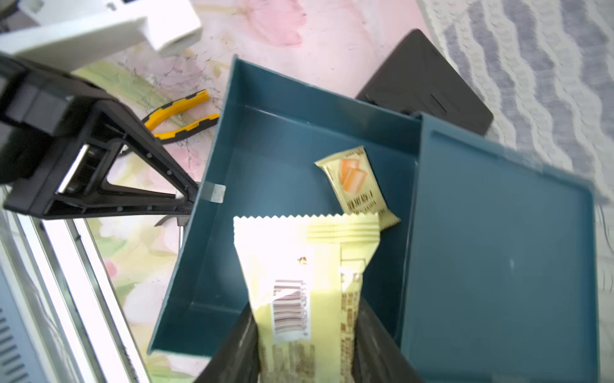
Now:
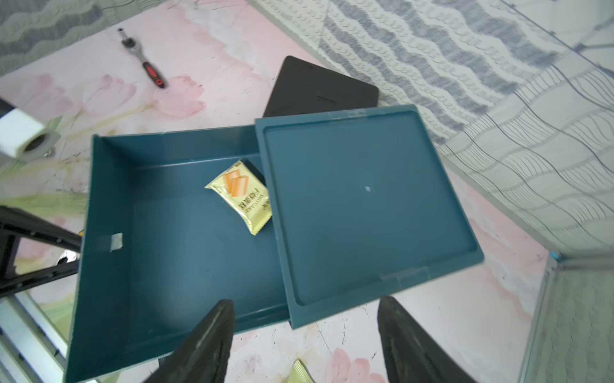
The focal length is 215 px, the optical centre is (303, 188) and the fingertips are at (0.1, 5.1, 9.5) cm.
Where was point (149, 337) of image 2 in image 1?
[214, 302]
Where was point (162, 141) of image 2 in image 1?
[288, 88]
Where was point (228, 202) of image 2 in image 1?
[337, 195]
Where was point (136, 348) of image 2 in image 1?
[199, 308]
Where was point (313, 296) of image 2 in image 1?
[422, 367]
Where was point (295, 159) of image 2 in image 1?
[448, 186]
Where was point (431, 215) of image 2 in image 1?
[562, 327]
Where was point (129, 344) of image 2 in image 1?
[194, 301]
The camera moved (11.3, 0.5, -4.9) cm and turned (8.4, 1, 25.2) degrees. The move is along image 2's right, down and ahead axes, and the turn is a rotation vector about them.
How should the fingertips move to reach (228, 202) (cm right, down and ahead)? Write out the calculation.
Same point in image 1: (337, 195)
Lens distortion: small
Corrected for the turn = (337, 195) rotated by (-8.4, -1, -25.2) degrees = (340, 211)
Disparity in x = 340 − 228 = 112 px
Pixels from centre = 340 − 303 = 37 px
Depth = (focal length × move right − pixels from centre × move ahead) / disparity = (215 × 11.3 − 37 × (-4.9)) / 112 = (2429.5 − (-181.3)) / 112 = 2610.8 / 112 = 23.3 cm
Right of the camera = (x − centre x) × depth / focal length = (228 − 303) × 23.3 / 215 = -8.1 cm
Down from the camera = (y − centre y) × depth / focal length = (202 − 188) × 23.3 / 215 = 1.5 cm
From the fingertips = (right, down, depth) − fingertips = (-8.1, 1.5, 23.3) − (0.1, 5.1, 9.5) = (-8.2, -3.6, 13.8) cm
Between the fingers? no
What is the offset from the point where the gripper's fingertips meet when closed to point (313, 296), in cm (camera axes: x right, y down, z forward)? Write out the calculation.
Same point in image 1: (422, 367)
Lens distortion: small
Corrected for the turn = (422, 367) rotated by (-8.4, -1, -25.2) degrees = (510, 344)
Disparity in x = 510 − 313 = 197 px
Pixels from centre = 510 − 303 = 207 px
Depth = (focal length × move right − pixels from centre × move ahead) / disparity = (215 × 11.3 − 207 × (-4.9)) / 197 = (2429.5 − (-1014.3)) / 197 = 3443.8 / 197 = 17.5 cm
Right of the camera ≈ 0.8 cm
Down from the camera ≈ 8.2 cm
From the fingertips = (right, down, depth) − fingertips = (0.8, 8.2, 17.5) − (0.1, 5.1, 9.5) = (0.7, 3.1, 8.0) cm
Between the fingers? no
